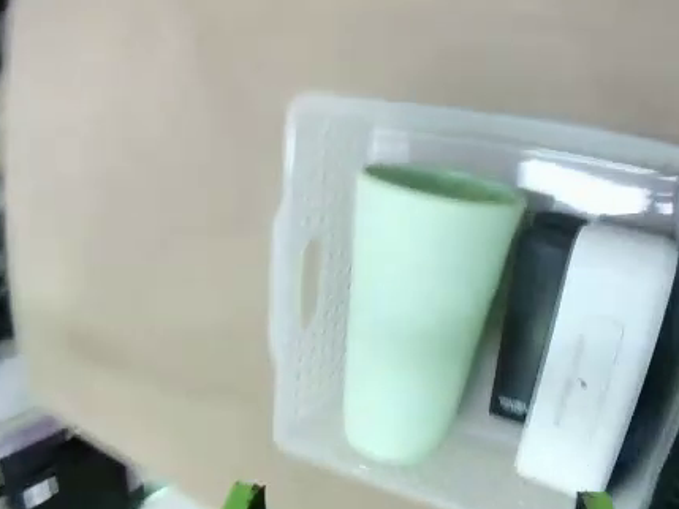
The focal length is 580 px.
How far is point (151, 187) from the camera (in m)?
0.47
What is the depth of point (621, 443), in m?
0.27
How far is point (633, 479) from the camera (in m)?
0.30
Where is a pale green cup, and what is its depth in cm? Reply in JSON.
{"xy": [432, 228], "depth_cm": 26.1}
